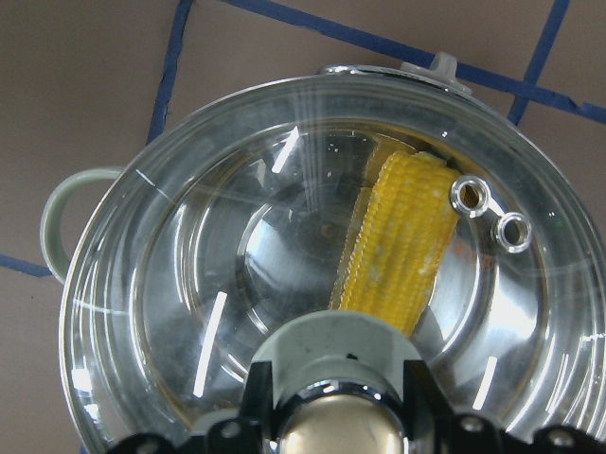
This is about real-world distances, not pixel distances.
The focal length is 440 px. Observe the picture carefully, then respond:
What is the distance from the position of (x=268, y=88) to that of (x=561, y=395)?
0.195 meters

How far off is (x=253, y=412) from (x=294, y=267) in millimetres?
186

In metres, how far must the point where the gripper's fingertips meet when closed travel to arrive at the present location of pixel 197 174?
0.110

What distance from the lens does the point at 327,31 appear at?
302 millimetres

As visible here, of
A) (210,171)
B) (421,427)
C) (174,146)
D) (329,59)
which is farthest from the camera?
(329,59)

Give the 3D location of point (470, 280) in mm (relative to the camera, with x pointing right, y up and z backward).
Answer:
(103, -33, -276)

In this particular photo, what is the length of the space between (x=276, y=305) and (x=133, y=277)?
0.119m

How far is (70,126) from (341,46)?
20.5 centimetres

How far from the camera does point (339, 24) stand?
0.985 ft

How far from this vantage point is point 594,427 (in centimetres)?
19.6

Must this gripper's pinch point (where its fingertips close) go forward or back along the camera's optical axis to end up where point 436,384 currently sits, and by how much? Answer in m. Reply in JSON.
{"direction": "back", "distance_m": 0.026}

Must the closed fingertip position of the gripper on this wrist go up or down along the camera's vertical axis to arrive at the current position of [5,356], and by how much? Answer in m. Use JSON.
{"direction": "down", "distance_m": 0.052}

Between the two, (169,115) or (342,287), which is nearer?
(342,287)

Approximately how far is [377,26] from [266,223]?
0.505 feet

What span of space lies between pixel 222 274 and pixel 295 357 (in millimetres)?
139

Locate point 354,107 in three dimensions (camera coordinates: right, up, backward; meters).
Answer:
(0.021, 0.051, -0.186)

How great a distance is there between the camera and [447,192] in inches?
8.90

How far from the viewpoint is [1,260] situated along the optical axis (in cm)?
35.1

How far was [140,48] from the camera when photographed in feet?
1.012

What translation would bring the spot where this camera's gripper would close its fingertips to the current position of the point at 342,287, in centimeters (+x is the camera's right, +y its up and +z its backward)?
(1.2, 1.9, -12.3)

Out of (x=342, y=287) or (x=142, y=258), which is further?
(x=342, y=287)

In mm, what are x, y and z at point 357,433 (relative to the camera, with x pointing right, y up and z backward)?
(16, -64, -135)

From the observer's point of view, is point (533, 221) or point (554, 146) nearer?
point (533, 221)

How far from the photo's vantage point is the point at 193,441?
11.2 centimetres

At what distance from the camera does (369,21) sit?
11.78 inches

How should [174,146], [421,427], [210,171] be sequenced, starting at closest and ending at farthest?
[421,427] < [174,146] < [210,171]

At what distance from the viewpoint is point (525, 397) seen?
8.77 inches
